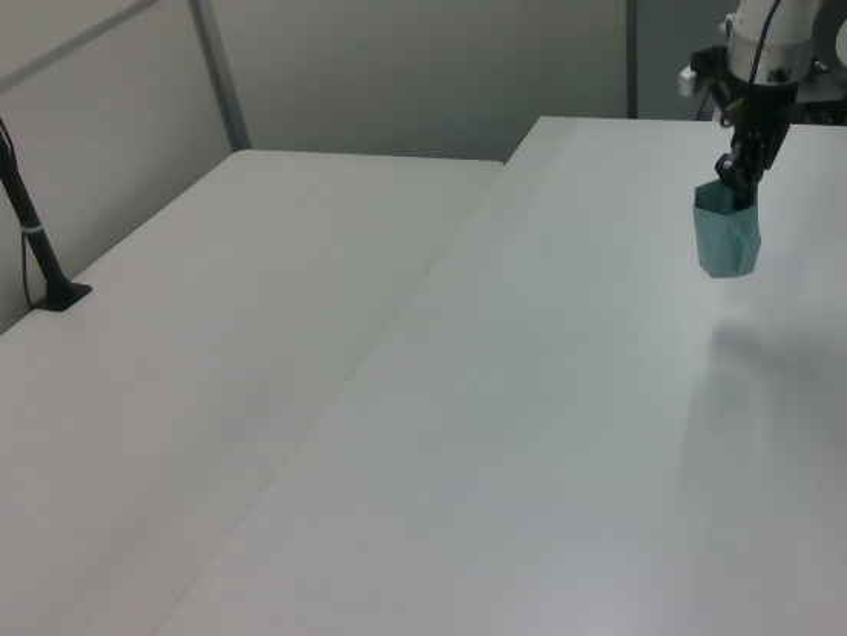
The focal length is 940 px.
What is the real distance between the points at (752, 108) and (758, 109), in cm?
0.7
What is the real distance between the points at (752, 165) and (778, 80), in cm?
13.1
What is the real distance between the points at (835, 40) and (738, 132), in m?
0.203
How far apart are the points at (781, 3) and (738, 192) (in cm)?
25.7
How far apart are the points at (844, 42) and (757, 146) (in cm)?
22.3
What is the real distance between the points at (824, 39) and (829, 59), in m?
0.020
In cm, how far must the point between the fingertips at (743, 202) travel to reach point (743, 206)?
1.2
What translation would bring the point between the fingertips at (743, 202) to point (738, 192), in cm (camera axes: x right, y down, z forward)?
-1.3, -0.7, -2.6
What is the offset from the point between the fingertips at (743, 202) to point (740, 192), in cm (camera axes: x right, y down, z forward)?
-1.1, -0.6, -2.8
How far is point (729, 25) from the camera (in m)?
1.071
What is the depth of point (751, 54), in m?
1.002
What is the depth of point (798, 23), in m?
0.972
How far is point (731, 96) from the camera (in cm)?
106.9
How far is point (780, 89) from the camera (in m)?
1.040
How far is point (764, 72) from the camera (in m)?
1.008
